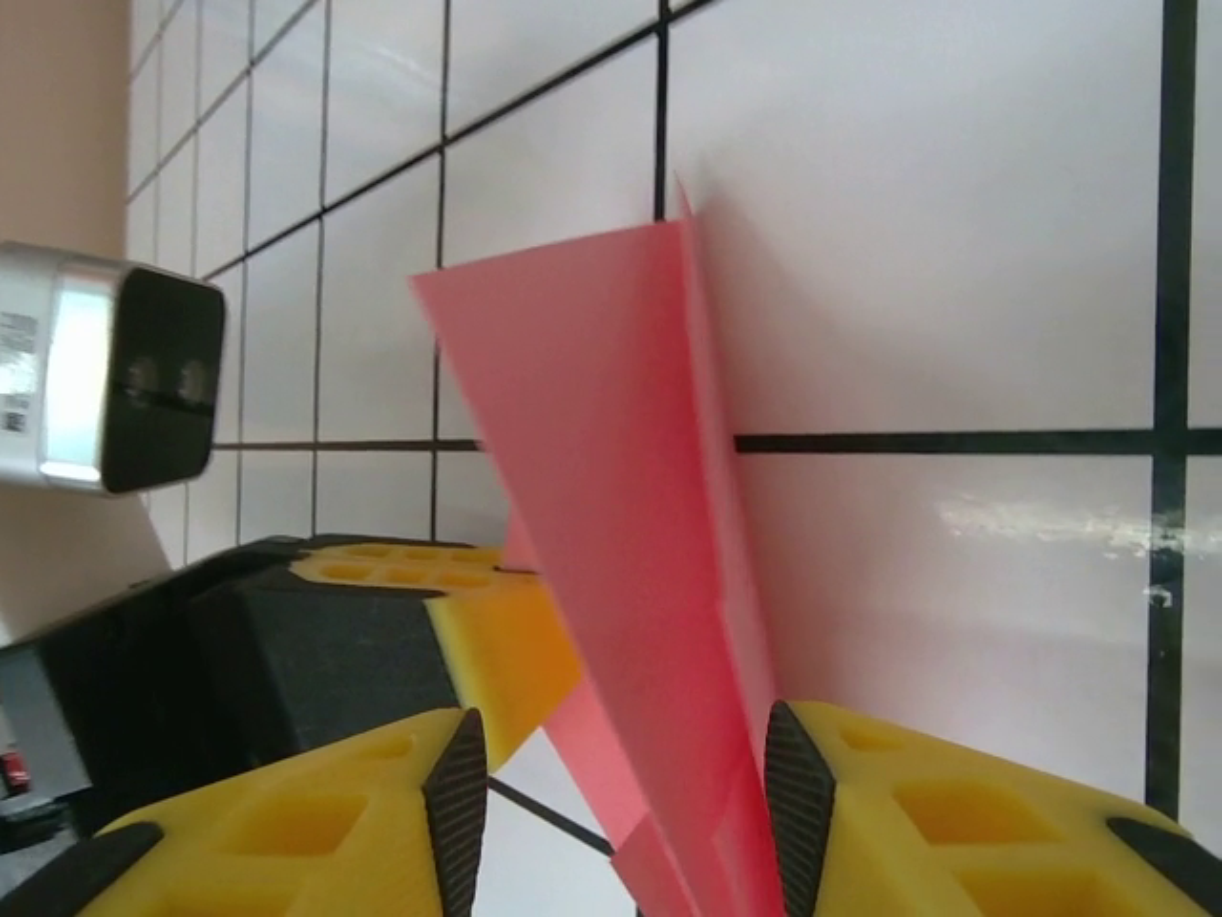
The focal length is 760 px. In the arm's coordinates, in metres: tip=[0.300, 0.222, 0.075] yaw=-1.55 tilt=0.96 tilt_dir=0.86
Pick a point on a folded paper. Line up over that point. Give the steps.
Folded paper: pixel (611, 497)
Spot straight below the gripper: (882, 679)
Gap right in the picture ≈ -0.024 m
Gap up in the picture ≈ 0.033 m
Picture right, in the arm's axes = (cos(yaw), sin(yaw)) = (cos(-1.55), sin(-1.55)) = (0.021, -1.000)
Picture up, in the arm's axes = (-sin(yaw), cos(yaw)) = (1.000, 0.021)
Move = gap right × picture right + gap up × picture up = -0.024 × (0.021, -1.000) + 0.033 × (1.000, 0.021) = (0.032, 0.025) m
Target = tip + move = (0.300, 0.222) + (0.032, 0.025) = (0.332, 0.247) m
Length of the move = √(0.032² + 0.025²) = 0.041 m
Lined up before the move (within 0.02 m)? 0.041 ≥ 0.02, so no
